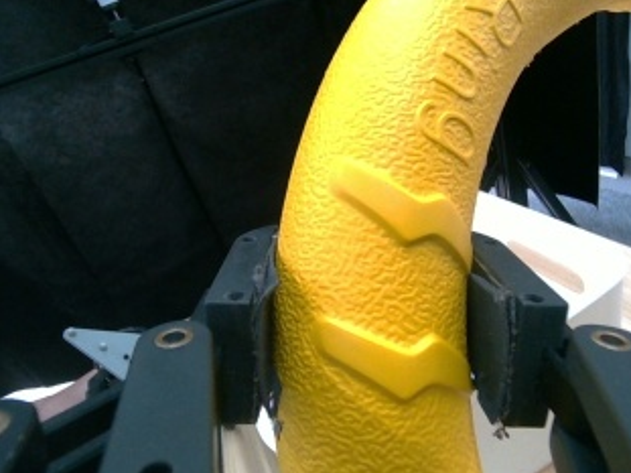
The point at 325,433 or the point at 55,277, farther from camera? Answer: My answer is the point at 55,277.
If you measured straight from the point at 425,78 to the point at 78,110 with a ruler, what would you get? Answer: That's roughly 127.1 centimetres.
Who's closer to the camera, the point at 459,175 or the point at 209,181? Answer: the point at 459,175
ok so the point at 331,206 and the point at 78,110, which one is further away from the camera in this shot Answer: Looks like the point at 78,110.
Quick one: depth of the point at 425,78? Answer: It's about 8.0 centimetres away.
